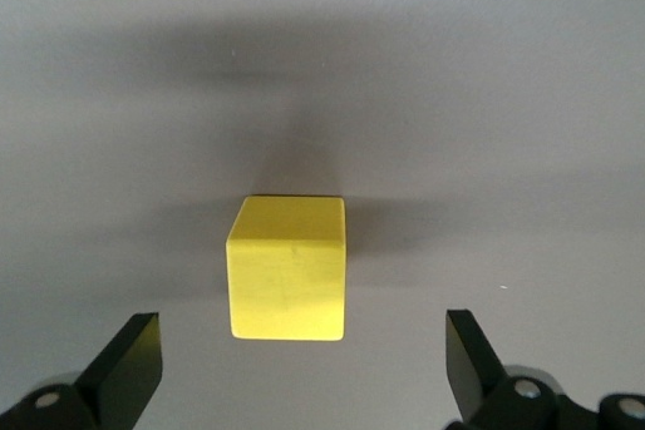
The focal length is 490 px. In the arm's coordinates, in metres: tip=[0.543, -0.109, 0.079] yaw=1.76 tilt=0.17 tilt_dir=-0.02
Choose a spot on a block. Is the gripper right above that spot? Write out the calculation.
Block: at (286, 266)
Where the gripper would land: (311, 261)
Offset right in the image ≈ -0.011 m
Offset up in the image ≈ -0.002 m
Image right, in the arm's axes = (cos(yaw), sin(yaw)) = (cos(1.76), sin(1.76)) = (-0.188, 0.982)
Image up, in the arm's axes = (-sin(yaw), cos(yaw)) = (-0.982, -0.188)
Move = offset right × image right + offset up × image up = -0.011 × (-0.188, 0.982) + (-0.002) × (-0.982, -0.188) = (0.004, -0.010) m
Goal = tip + move = (0.543, -0.109) + (0.004, -0.010) = (0.547, -0.119) m
Length of the move = √(0.004² + (-0.010)²) = 0.011 m
Lined up (within 0.02 m)? 0.011 < 0.02, so yes
